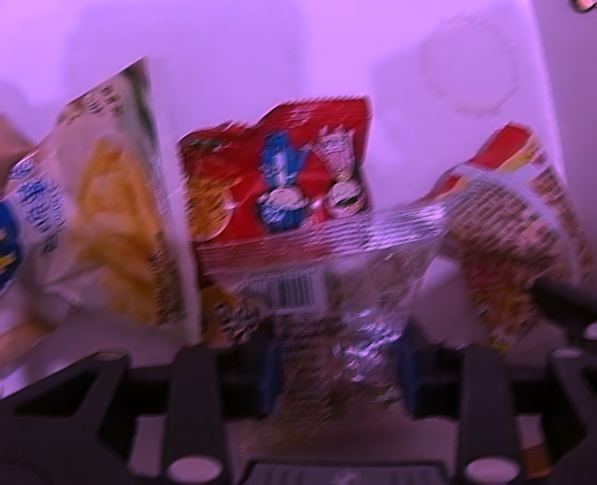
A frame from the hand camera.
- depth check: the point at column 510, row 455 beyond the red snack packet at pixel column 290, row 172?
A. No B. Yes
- A.
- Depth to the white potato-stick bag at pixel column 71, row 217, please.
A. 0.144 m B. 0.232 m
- A.
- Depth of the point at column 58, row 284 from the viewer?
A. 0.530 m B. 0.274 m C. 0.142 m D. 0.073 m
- C.
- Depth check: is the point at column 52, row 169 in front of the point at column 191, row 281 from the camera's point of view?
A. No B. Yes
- B.
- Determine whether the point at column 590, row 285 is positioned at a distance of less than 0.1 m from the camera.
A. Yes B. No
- B.
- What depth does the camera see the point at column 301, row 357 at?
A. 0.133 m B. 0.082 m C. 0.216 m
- A.
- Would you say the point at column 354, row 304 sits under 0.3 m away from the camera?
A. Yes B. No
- A.
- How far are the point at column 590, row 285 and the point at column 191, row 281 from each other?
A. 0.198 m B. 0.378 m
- A.
